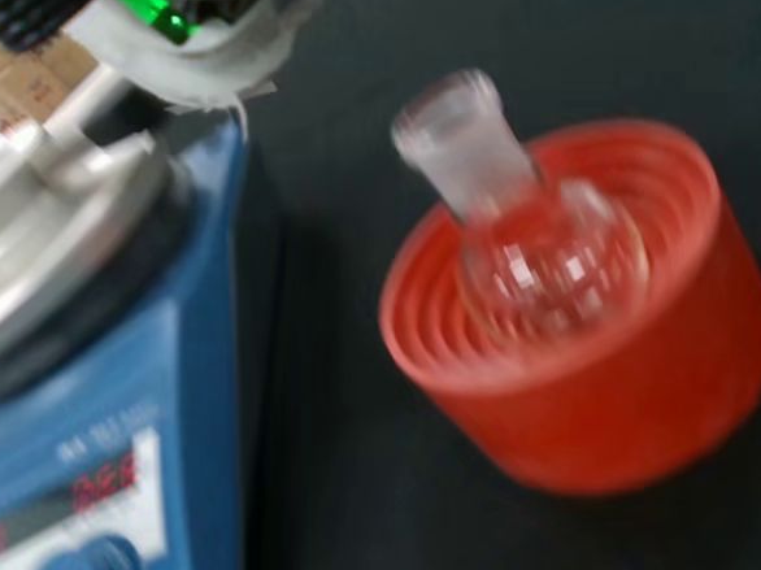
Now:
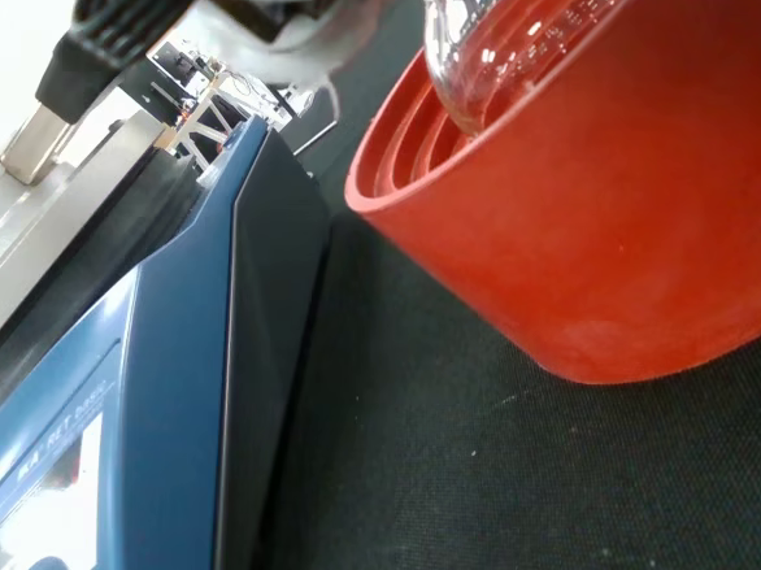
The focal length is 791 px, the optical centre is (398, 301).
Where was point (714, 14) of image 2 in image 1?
[644, 356]
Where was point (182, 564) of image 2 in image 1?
[222, 555]
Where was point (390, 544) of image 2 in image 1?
[367, 557]
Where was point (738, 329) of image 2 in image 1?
[615, 487]
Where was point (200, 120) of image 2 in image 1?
out of view
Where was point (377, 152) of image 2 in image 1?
[399, 293]
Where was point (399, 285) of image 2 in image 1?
[362, 328]
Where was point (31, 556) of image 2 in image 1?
[90, 529]
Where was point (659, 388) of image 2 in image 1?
[562, 505]
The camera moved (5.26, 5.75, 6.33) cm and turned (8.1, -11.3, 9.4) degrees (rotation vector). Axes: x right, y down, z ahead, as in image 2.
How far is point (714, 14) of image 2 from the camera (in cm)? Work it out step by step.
In image 1: (644, 356)
Lens distortion: small
Without the rotation = (644, 356) rotated by (-8.1, 11.3, -9.4) degrees = (851, 421)
Shift in y = 421 - 14 = 407 px
Pixels from centre = 421 - 301 = 120 px
Depth = (focal length * move down - pixels from centre * move ahead) / shift = (791 * 5.75 - 120 * 6.33) / 407 = (4548.25 - 759.6) / 407 = 3788.65 / 407 = 9.3 cm
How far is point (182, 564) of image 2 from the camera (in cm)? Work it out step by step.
In image 1: (222, 555)
Lens distortion: small
Without the rotation = (222, 555) rotated by (-8.1, 11.3, -9.4) degrees = (429, 693)
Shift in x = 429 - 182 = 247 px
Pixels from centre = 429 - 398 = 31 px
Depth = (focal length * move right - pixels from centre * move ahead) / shift = (791 * 5.26 - 31 * 6.33) / 247 = (4160.66 - 196.23) / 247 = 3964.43 / 247 = 16.1 cm
